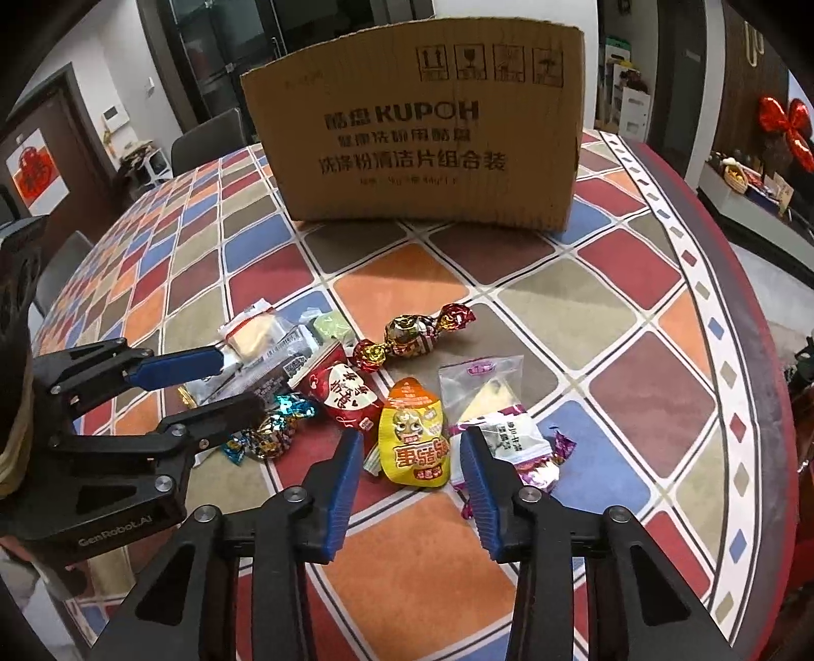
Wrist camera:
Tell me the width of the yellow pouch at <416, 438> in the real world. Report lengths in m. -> That'd be about 0.027 meters.
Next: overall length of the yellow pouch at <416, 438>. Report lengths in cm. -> Roughly 4.7 centimeters.
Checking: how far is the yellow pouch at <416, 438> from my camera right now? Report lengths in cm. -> The depth is 12.2 centimeters.
